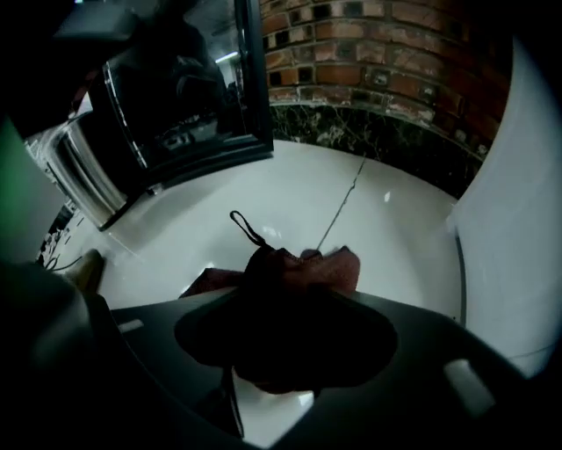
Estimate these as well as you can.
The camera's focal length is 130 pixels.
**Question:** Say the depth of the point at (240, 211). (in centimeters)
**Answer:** 19.5

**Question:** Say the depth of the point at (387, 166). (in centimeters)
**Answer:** 26.0

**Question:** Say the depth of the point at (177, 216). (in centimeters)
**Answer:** 20.5

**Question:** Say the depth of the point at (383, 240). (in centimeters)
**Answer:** 14.1

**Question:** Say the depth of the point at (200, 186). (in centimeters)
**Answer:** 26.0

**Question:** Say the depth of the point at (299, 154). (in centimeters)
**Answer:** 31.5

